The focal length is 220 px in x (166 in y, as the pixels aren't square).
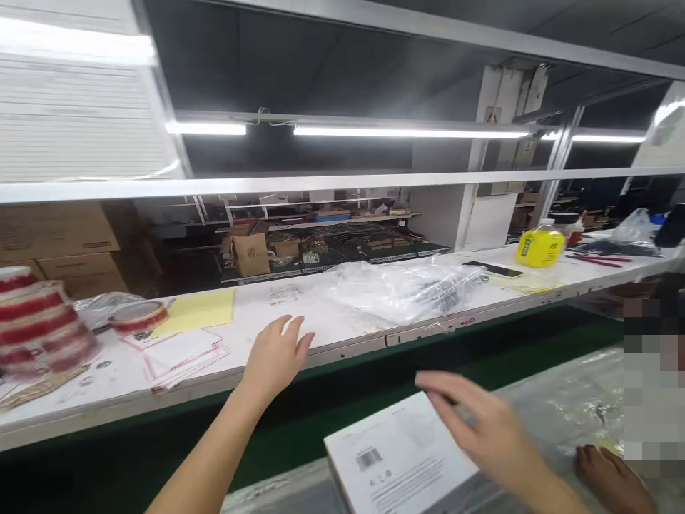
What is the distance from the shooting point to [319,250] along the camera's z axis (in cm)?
223.8

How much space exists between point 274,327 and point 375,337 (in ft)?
0.691

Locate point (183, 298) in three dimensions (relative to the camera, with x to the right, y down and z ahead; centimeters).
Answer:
(-47.5, 16.3, 62.7)

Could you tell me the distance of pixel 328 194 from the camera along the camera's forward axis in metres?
2.435

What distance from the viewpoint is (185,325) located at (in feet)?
1.615

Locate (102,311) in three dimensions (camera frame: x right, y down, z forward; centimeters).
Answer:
(-56.5, 17.1, 47.8)

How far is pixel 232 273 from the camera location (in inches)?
77.41

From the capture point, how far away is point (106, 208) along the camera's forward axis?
6.125 feet

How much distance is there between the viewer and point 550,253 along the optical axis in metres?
0.800

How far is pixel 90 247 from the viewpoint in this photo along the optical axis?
4.901ft

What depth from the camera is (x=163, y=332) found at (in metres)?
0.466

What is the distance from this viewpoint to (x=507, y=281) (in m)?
0.688

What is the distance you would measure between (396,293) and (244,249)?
59.97 inches

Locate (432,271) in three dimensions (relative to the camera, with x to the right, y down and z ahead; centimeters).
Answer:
(24.8, 5.3, 65.2)
